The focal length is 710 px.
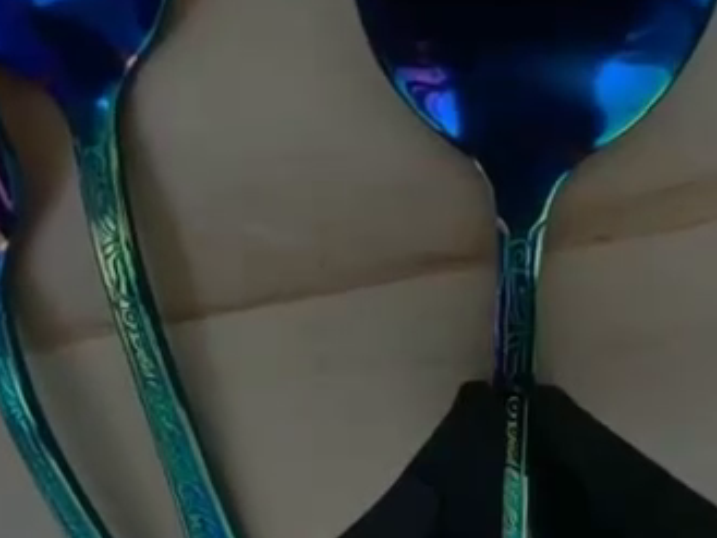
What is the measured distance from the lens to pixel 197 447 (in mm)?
116

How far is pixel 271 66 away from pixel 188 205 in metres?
0.024

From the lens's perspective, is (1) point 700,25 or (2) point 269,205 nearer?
(1) point 700,25

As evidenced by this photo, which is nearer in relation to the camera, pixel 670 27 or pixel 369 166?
pixel 670 27

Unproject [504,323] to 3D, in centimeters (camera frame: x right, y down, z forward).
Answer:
(2.1, 0.8, 9.8)

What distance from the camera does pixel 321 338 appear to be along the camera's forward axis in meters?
0.110

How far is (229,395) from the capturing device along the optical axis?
0.117 metres

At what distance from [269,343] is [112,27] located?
4.8 cm

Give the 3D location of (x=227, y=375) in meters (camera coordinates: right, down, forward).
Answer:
(-0.020, 0.017, 0.116)

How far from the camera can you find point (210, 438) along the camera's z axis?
12.0 cm

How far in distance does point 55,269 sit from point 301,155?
43mm

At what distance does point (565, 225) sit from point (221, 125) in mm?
50

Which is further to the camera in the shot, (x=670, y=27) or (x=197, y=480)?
(x=197, y=480)

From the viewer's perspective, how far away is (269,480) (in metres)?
0.121

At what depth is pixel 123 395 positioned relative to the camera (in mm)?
120

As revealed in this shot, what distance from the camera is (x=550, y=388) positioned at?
9.9cm

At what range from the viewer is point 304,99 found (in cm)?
9.8

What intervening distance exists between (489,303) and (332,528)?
0.163 feet

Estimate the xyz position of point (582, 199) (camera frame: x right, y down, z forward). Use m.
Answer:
(0.031, -0.010, 0.095)

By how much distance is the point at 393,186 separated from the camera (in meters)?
0.100
